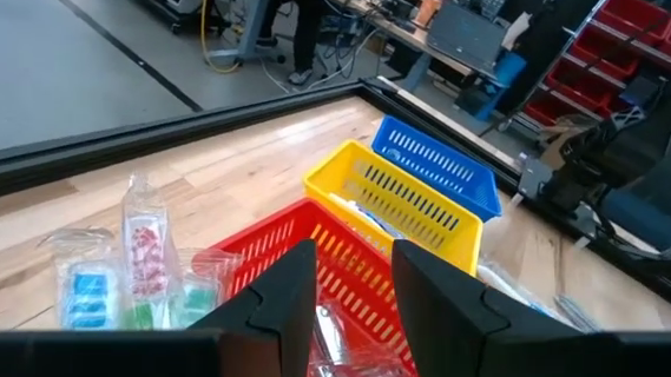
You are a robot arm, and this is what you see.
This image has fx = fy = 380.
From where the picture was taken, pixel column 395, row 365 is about 0.26 metres away.
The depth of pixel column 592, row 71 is 3.76 metres.
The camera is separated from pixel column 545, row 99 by 3.92 metres.
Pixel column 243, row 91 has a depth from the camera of 2.43 metres.
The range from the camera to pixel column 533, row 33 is 3.77 metres.
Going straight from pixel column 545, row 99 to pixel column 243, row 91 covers 3.11 metres.
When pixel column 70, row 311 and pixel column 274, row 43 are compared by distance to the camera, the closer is pixel column 70, row 311.
